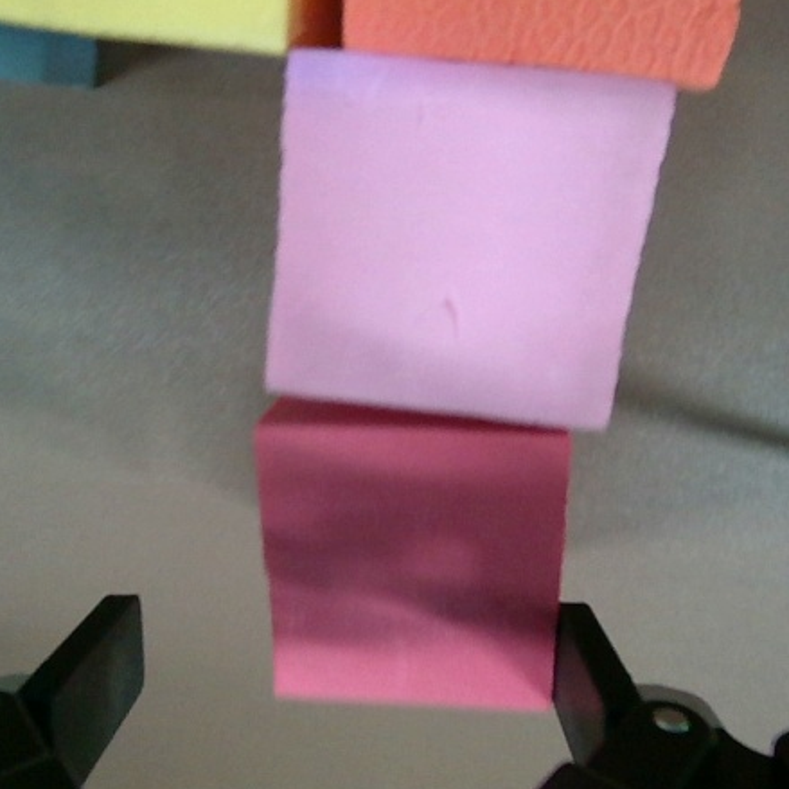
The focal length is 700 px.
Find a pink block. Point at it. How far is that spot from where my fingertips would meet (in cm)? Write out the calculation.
Where the fingertips would meet: pixel (350, 637), depth: about 16.4 cm
Pink block: pixel (466, 203), depth: about 11.6 cm
Forward = object depth - fingertip depth = 11.6 - 16.4 = -4.8 cm
Right of the fingertips: about 2.2 cm
Down from the fingertips: about -9.1 cm
Total distance = sqrt(forward^2 + right^2 + down^2) = sqrt((-4.8)^2 + 2.2^2 + (-9.1)^2) = 10.5 cm
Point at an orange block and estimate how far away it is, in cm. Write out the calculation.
Pixel: (637, 6)
Opposite edges: (345, 12), (737, 12)
Apparent size = 737 - 345 = 392 px
Physical size: about 5.8 cm
Distance from the camera = focal length * physical size / apparent size = 700 * 5.8 / 392 = 10.4 cm
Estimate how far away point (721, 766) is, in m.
0.100
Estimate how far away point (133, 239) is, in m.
0.181
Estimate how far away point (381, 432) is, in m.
0.128
